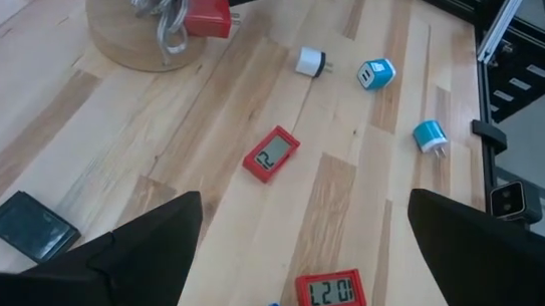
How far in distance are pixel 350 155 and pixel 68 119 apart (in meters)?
0.320

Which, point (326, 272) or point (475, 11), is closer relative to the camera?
point (326, 272)

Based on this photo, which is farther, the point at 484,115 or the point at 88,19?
the point at 484,115

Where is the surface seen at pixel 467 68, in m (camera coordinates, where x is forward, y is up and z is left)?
(0.573, 0.152, -0.352)

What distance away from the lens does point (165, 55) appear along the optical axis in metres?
0.359

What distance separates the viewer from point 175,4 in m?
0.351

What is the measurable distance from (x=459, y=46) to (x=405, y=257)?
449 mm

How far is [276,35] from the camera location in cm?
48.1

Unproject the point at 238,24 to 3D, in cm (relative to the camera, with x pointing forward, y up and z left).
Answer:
(47.1, 18.7, 5.0)

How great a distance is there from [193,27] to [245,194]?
20.2cm

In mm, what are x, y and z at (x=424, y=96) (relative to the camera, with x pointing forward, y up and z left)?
(503, 88, -238)

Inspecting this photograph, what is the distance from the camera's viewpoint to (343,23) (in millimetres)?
541

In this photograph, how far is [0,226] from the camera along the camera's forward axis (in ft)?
0.872

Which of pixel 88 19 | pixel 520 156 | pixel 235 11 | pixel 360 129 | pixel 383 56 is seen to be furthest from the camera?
pixel 520 156

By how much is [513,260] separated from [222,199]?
0.964 ft

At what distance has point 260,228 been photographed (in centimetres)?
33.5

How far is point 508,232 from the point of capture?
0.072 meters

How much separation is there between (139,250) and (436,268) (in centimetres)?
7.9

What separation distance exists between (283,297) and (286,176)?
12.7 cm

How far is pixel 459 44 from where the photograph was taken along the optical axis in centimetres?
60.6

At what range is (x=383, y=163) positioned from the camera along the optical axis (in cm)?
41.7

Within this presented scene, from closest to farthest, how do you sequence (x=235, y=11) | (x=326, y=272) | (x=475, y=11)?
(x=326, y=272) → (x=235, y=11) → (x=475, y=11)

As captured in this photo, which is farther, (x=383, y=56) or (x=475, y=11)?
(x=475, y=11)
